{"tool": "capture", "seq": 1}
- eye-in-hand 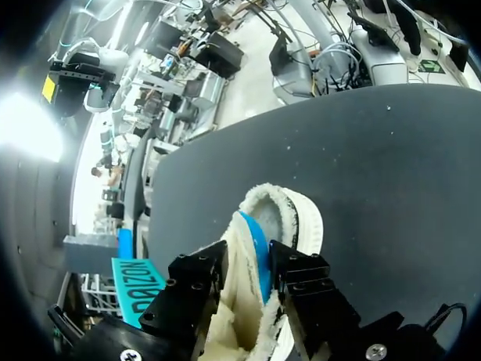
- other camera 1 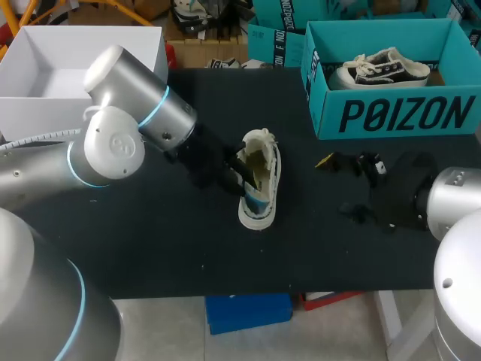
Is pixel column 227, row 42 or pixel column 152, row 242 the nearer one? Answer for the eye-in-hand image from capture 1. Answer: Pixel column 152, row 242
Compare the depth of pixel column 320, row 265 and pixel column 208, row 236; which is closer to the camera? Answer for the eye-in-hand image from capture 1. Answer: Pixel column 320, row 265
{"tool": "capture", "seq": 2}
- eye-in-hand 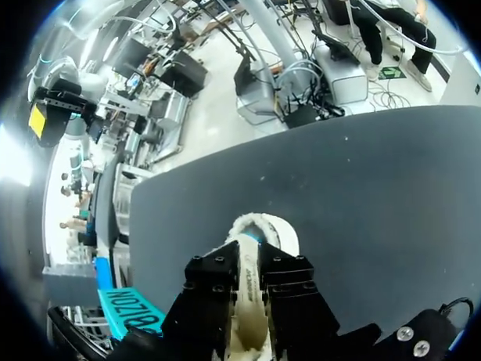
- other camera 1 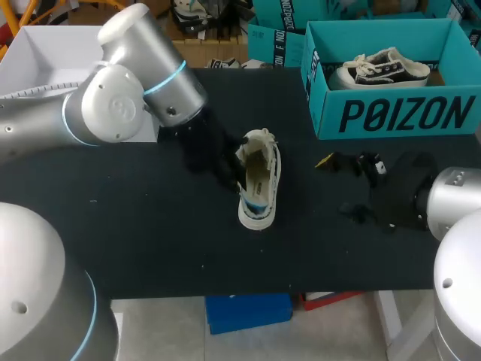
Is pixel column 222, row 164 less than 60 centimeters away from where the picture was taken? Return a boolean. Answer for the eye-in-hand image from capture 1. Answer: True
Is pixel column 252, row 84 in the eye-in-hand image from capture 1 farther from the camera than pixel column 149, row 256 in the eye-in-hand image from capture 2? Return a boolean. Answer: True
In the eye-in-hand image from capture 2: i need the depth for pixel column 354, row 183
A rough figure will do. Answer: 16 centimeters
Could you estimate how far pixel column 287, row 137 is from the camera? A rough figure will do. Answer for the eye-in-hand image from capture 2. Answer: 22 centimeters
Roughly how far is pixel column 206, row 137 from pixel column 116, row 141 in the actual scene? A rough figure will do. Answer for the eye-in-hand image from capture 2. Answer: 297 centimeters
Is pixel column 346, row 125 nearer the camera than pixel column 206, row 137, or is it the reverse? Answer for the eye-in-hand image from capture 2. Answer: Pixel column 346, row 125
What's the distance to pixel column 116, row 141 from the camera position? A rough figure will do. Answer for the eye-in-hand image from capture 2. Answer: 297 centimeters
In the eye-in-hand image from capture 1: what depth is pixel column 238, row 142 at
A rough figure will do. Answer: 26 centimeters
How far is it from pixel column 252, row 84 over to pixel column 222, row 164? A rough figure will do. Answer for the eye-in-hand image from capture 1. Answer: 153 centimeters
